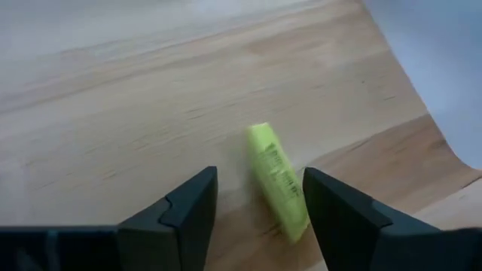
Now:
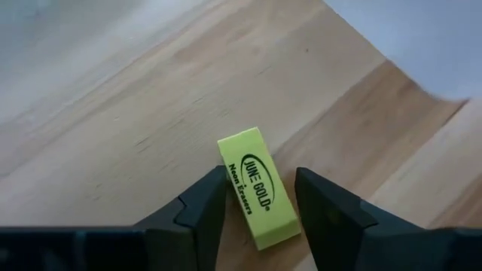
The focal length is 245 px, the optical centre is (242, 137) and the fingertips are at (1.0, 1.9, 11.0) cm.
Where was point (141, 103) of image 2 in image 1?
[203, 76]
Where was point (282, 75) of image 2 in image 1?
[334, 96]
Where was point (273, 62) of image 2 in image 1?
[331, 81]
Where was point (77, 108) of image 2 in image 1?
[143, 61]
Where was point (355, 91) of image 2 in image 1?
[397, 131]
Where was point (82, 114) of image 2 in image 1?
[146, 68]
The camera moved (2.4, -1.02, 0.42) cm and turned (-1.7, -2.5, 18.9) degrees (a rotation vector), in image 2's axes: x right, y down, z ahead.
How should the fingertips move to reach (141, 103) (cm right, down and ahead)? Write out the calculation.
Same point in image 1: (203, 76)
Lens distortion: small
Corrected for the turn = (203, 76) rotated by (1.7, 2.5, -18.9) degrees = (195, 83)
Parallax in x = 195 - 141 = 54 px
Pixels from centre = 195 - 242 = -47 px
Depth = (focal length * move right - pixels from centre * move ahead) / parallax = (245 * 2.4 - (-47) * 0.42) / 54 = (588 - (-19.74)) / 54 = 607.74 / 54 = 11.3 cm
Right of the camera = (x - centre x) * depth / focal length = (141 - 242) * 11.3 / 245 = -4.7 cm
Down from the camera = (y - centre y) * depth / focal length = (103 - 137) * 11.3 / 245 = -1.6 cm
Offset = (right, down, depth) - fingertips = (-4.7, -1.6, 11.3) - (1.0, 1.9, 11.0) = (-5.7, -3.5, 0.3) cm
Would the fingertips close on that exact spot? no
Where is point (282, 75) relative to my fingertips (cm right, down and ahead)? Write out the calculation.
Same point in image 1: (334, 96)
Lens distortion: small
Corrected for the turn = (334, 96) rotated by (1.7, 2.5, -18.9) degrees = (327, 58)
Parallax in x = 327 - 282 = 45 px
Pixels from centre = 327 - 242 = 85 px
Depth = (focal length * move right - pixels from centre * move ahead) / parallax = (245 * 2.4 - 85 * 0.42) / 45 = (588 - 35.7) / 45 = 552.3 / 45 = 12.3 cm
Right of the camera = (x - centre x) * depth / focal length = (282 - 242) * 12.3 / 245 = 2.0 cm
Down from the camera = (y - centre y) * depth / focal length = (75 - 137) * 12.3 / 245 = -3.1 cm
Offset = (right, down, depth) - fingertips = (2.0, -3.1, 12.3) - (1.0, 1.9, 11.0) = (1.0, -5.0, 1.3) cm
Would the fingertips close on that exact spot? no
